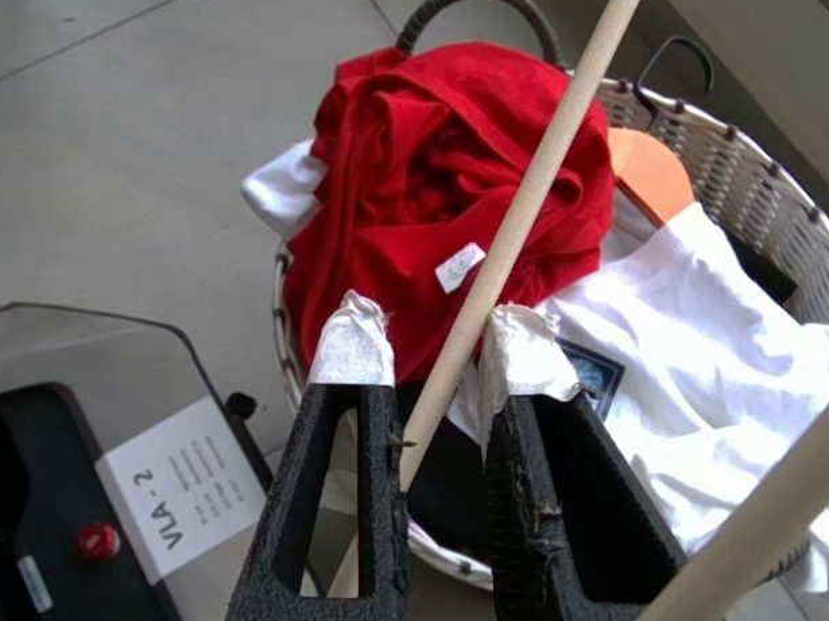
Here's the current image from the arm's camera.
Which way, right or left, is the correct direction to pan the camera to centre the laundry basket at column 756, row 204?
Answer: right
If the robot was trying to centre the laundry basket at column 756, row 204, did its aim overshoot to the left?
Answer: yes
